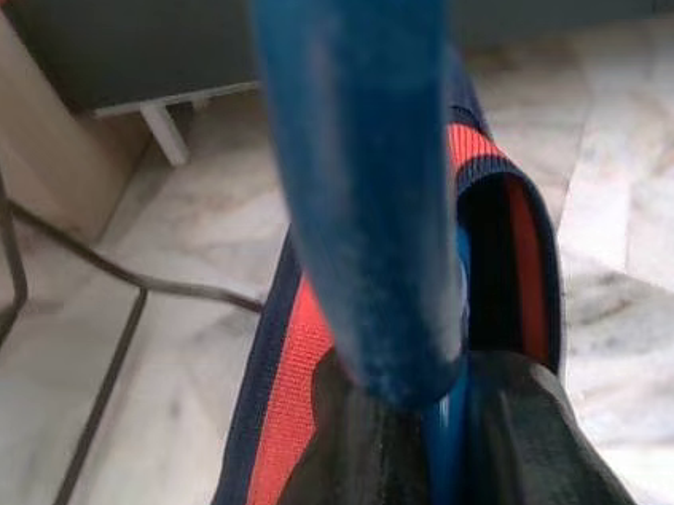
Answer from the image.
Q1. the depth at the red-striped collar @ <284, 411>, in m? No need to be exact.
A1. The range from the camera to the red-striped collar @ <284, 411> is 0.10 m.

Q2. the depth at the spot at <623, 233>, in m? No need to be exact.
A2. The range from the camera to the spot at <623, 233> is 1.09 m.

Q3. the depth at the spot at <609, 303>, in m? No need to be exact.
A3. The range from the camera to the spot at <609, 303> is 0.99 m.

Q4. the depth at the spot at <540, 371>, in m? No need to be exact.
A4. The range from the camera to the spot at <540, 371> is 0.08 m.

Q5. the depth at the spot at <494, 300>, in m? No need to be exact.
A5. The range from the camera to the spot at <494, 300> is 0.11 m.

